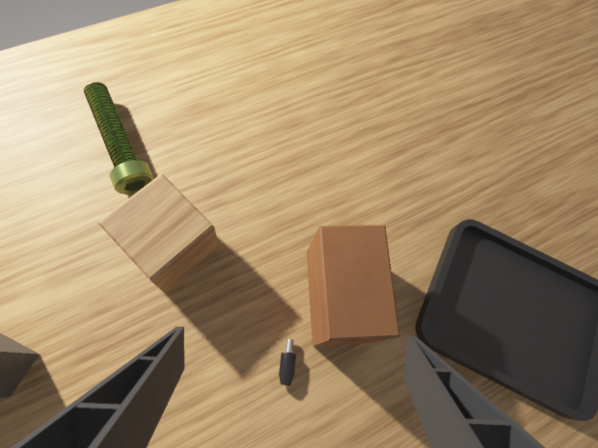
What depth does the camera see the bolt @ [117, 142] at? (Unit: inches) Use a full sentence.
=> The distance from the camera to the bolt @ [117, 142] is 13.1 in.
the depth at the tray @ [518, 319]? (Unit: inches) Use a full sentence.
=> From the lens, the tray @ [518, 319] is about 13.5 in away.
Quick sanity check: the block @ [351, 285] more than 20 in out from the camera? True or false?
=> false
